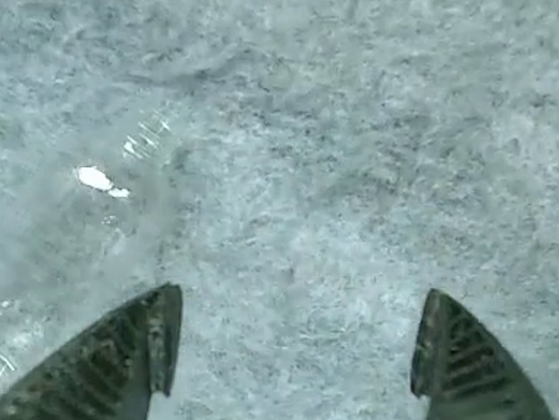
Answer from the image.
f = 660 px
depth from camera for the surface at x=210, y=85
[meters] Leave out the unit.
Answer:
0.21
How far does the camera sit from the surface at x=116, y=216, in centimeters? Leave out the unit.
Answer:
22
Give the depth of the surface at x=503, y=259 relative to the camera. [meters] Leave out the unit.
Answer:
0.20
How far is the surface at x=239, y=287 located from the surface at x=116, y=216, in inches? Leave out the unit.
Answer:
2
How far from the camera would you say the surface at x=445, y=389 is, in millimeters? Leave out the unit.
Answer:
102
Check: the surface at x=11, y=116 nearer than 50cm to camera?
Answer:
yes
